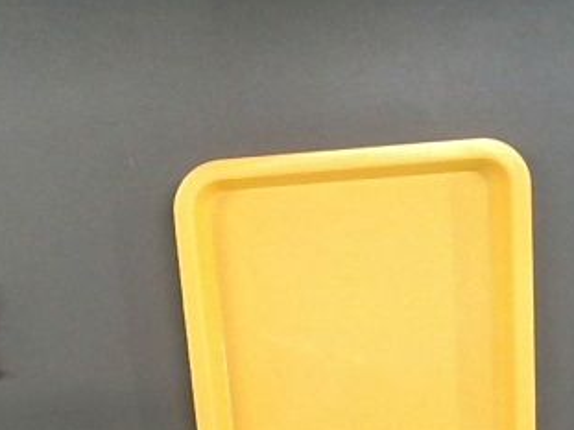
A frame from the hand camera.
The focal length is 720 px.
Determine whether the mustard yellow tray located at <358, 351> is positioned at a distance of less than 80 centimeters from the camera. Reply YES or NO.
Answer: YES
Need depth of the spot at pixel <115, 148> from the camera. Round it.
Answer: Approximately 56 centimeters.
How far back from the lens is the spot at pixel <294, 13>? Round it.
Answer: Roughly 56 centimeters.
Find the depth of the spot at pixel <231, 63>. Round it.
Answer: Roughly 56 centimeters from the viewpoint.
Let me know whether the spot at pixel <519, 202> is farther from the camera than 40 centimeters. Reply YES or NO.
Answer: YES
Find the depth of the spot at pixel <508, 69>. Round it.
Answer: Roughly 56 centimeters.
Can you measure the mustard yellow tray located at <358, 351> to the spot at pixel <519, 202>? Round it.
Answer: They're about 17 centimeters apart.
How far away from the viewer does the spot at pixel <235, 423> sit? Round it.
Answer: I'd estimate 57 centimeters.
